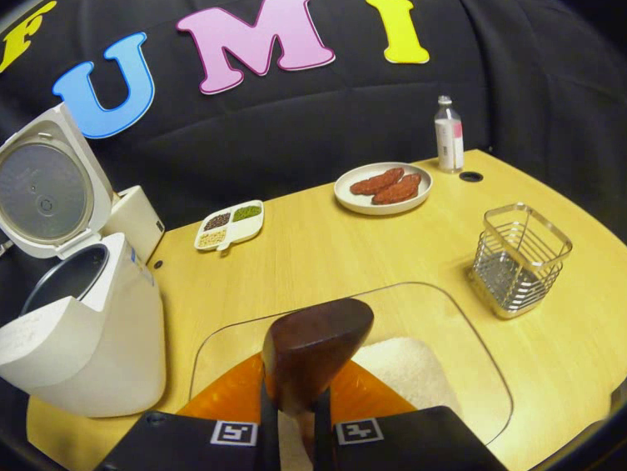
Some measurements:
Say how far the wooden table at (301,262) is from the small bottle at (448,146).
A. 433 millimeters B. 238 millimeters C. 787 millimeters

A

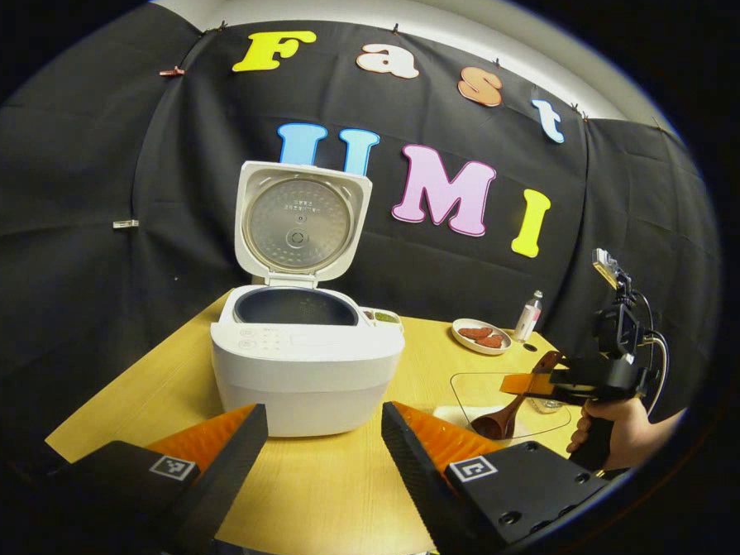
Say how far the point at (330,435) is from the white rice cooker at (307,372).
A. 169 millimeters B. 95 millimeters C. 53 millimeters

A

